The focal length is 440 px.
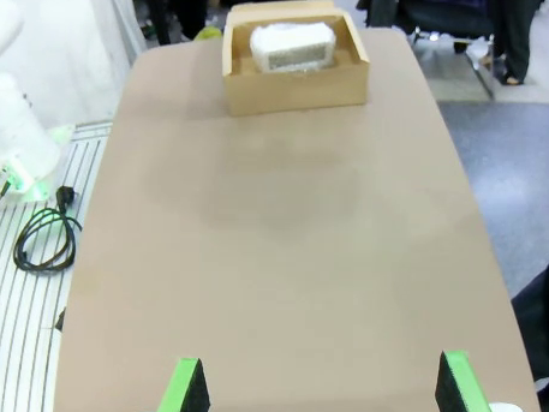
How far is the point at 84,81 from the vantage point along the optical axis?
6.248ft

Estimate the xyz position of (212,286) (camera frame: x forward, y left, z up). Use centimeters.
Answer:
(55.8, 8.2, -10.3)

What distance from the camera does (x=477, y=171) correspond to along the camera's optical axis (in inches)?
72.34

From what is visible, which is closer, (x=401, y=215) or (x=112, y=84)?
(x=401, y=215)

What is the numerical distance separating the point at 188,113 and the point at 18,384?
570 mm

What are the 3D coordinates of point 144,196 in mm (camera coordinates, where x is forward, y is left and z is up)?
(666, 203, 17)

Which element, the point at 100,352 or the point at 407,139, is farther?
the point at 407,139

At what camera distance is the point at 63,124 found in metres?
2.06

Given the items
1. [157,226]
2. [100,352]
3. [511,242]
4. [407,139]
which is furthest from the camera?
[511,242]

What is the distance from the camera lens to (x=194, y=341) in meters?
0.51

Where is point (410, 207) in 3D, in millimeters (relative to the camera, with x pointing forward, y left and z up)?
(609, -194, 0)

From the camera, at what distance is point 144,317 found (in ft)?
1.76

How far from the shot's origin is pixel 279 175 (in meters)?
0.67

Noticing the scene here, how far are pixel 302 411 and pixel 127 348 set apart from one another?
0.23m

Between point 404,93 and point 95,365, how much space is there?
2.232 ft

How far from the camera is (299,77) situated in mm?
702

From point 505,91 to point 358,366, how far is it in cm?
226.1

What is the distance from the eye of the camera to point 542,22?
2.74 metres

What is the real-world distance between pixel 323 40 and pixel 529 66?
227.0 cm

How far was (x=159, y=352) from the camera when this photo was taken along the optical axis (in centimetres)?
50.6

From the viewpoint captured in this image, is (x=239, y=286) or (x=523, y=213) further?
(x=523, y=213)

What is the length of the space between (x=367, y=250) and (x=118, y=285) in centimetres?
34.2

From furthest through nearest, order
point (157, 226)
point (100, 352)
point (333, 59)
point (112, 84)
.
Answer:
point (112, 84) → point (333, 59) → point (157, 226) → point (100, 352)
